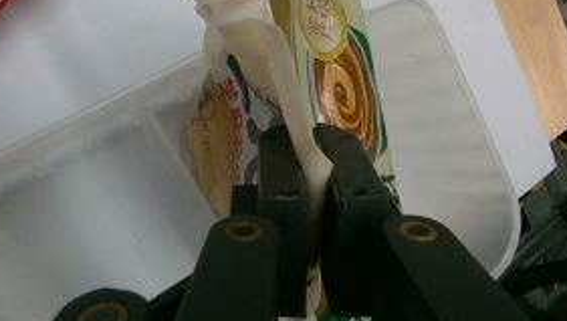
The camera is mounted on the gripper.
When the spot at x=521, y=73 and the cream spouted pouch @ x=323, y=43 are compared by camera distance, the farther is the spot at x=521, y=73.
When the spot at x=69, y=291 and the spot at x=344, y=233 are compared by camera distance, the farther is the spot at x=69, y=291.
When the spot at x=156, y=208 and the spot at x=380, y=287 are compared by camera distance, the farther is the spot at x=156, y=208.
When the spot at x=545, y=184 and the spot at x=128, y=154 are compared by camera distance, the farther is the spot at x=545, y=184.
